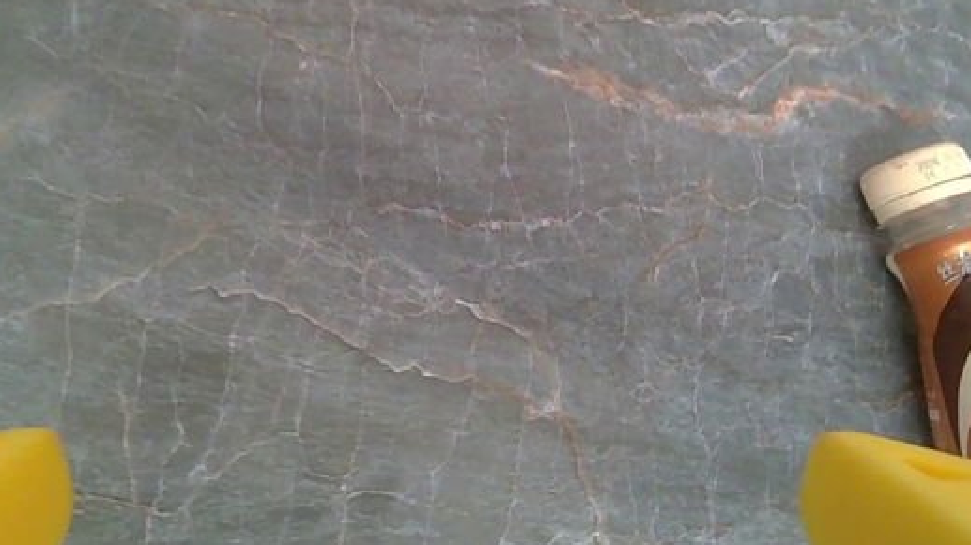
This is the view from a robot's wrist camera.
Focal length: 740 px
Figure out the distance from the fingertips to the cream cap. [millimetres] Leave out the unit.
218

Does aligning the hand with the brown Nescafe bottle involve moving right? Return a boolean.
True

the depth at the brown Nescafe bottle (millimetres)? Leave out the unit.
226

